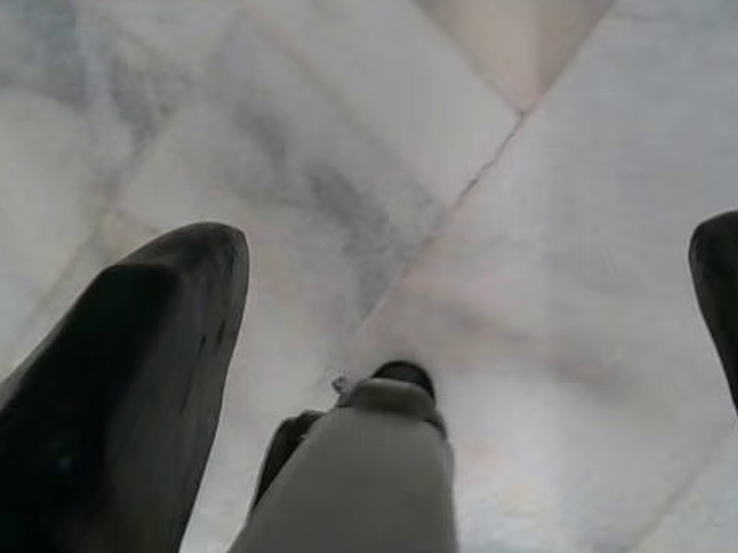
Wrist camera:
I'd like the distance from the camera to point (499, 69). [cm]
roughly 62.0 centimetres
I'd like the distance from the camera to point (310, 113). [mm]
roughly 644 millimetres
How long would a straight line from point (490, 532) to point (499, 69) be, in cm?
roughly 43.7 centimetres
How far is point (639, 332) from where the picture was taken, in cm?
roughly 60.9 centimetres
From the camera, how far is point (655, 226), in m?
roughly 0.606 metres
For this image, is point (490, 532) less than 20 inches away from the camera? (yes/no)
no
